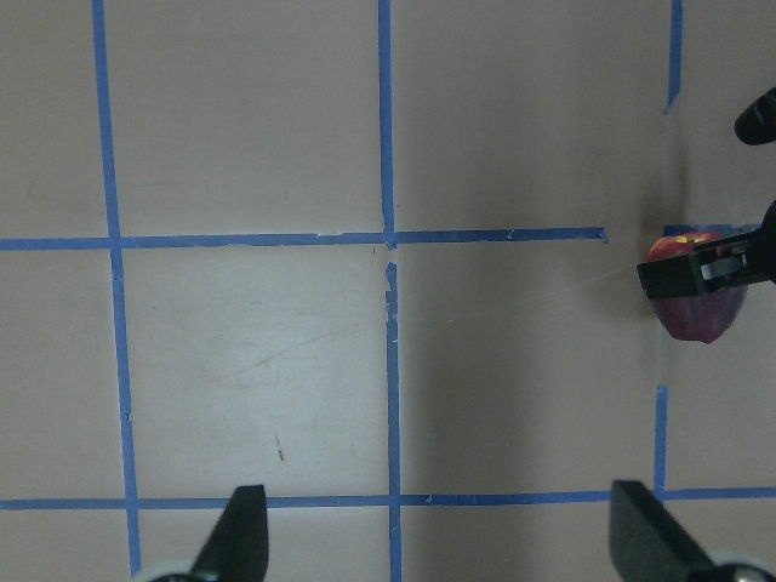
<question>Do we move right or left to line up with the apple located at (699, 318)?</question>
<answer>Right.</answer>
